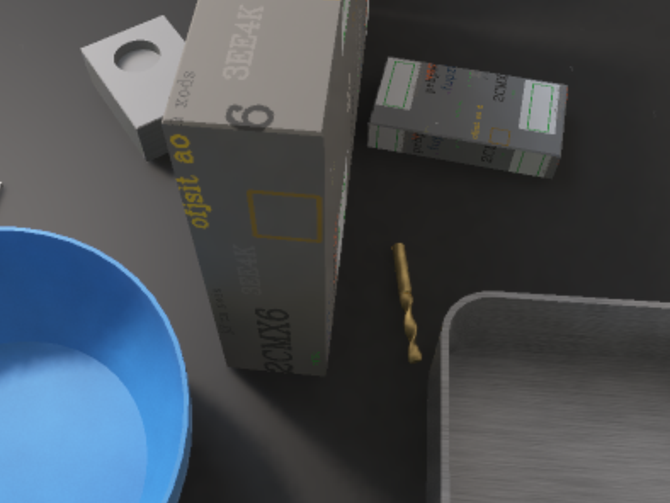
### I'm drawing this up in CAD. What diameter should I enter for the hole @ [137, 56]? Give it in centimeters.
2.3

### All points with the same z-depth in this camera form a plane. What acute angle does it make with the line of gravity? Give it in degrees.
56

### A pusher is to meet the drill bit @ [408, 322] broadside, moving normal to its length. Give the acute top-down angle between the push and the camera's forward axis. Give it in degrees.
85

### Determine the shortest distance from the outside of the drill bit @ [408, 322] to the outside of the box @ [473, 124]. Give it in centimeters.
5.6

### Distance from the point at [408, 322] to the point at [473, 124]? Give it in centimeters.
10.6

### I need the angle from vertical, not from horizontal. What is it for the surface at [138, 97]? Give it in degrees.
90

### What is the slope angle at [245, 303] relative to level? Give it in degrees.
90

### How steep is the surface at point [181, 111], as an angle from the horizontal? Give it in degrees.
0

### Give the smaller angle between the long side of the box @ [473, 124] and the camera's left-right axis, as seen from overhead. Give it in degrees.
13

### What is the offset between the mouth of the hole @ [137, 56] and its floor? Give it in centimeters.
0.6

